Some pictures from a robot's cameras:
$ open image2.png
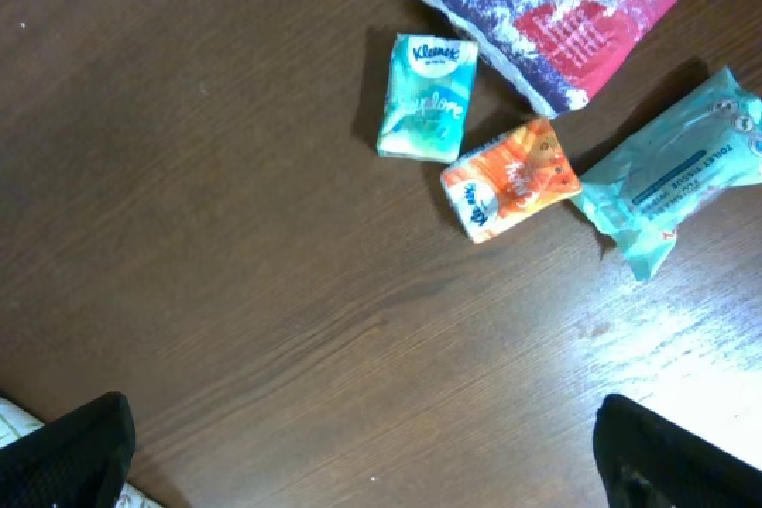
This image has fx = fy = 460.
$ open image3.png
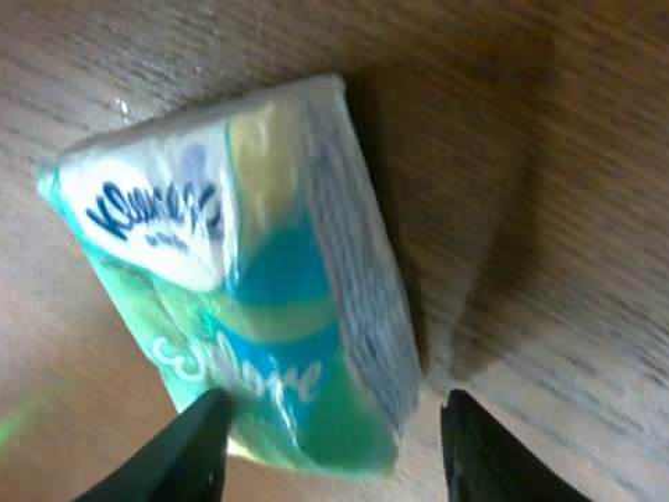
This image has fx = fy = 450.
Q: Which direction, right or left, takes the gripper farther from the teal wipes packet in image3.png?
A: Right
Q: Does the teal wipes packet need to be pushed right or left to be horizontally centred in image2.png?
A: Left
